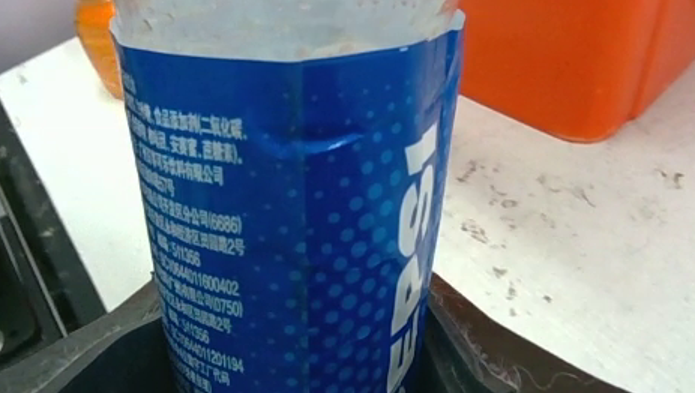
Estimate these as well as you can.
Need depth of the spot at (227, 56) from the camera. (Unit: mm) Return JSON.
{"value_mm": 68}
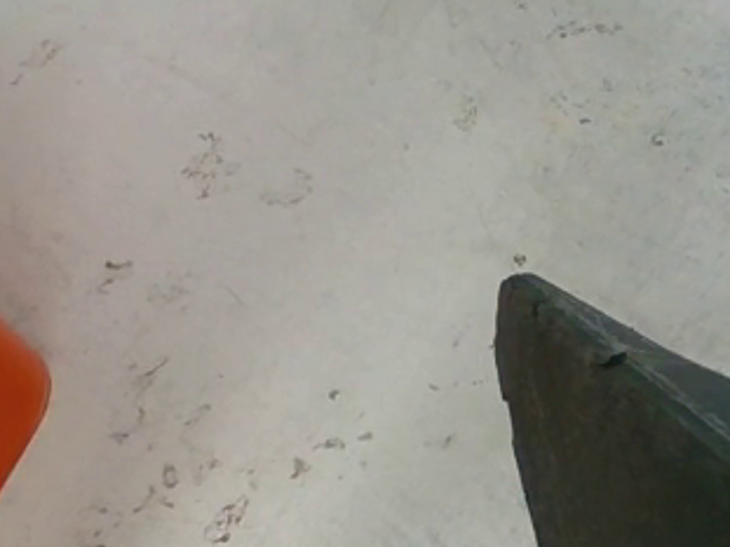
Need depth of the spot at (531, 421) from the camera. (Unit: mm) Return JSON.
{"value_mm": 138}
